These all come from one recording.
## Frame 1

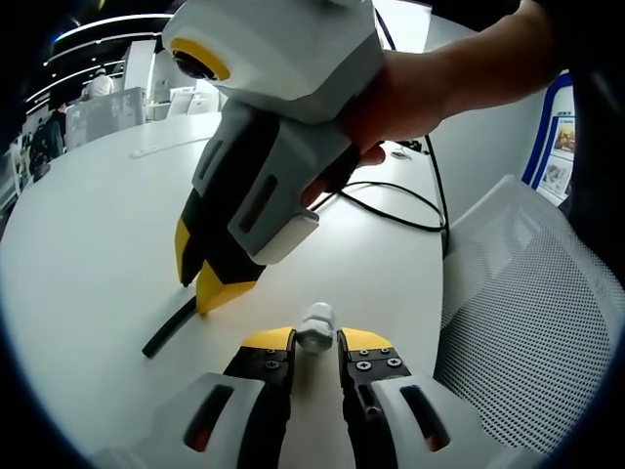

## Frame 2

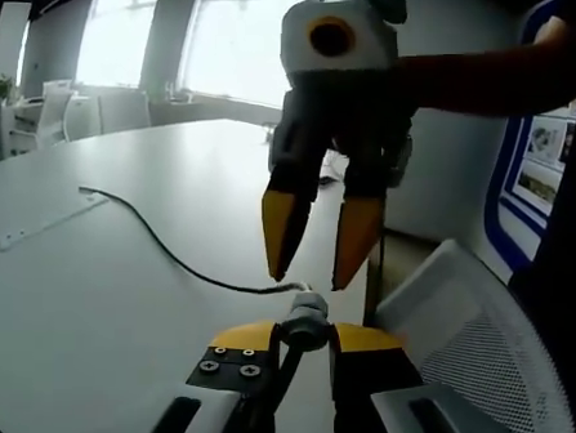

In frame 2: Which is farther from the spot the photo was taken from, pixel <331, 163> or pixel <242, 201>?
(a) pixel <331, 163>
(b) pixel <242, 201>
a
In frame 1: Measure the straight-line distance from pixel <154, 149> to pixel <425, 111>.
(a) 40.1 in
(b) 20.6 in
b
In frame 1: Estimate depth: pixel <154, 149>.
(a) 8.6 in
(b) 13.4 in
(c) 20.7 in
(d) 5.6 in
b
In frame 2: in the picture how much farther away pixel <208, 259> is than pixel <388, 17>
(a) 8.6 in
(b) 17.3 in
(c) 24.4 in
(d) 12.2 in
d
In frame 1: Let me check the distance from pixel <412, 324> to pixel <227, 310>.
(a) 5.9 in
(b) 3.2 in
a
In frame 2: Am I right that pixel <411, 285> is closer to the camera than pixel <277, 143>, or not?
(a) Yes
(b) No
b
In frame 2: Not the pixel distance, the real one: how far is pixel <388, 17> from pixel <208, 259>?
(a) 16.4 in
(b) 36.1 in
a
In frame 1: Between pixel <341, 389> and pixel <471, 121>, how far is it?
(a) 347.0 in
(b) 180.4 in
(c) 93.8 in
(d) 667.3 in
c
